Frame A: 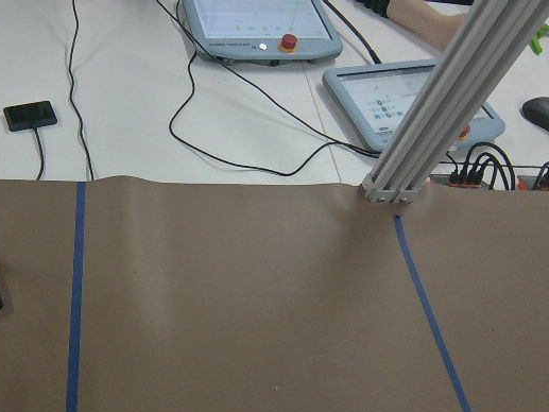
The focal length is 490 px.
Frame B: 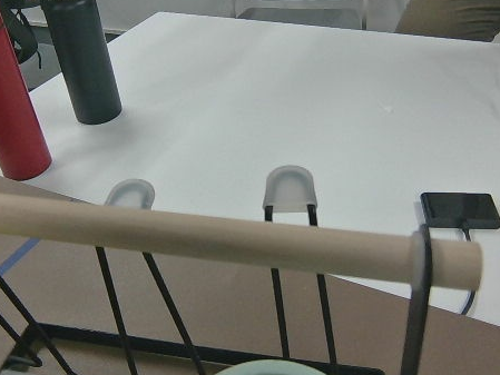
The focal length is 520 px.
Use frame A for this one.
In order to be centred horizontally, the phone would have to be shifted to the right.
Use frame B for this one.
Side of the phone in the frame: right.
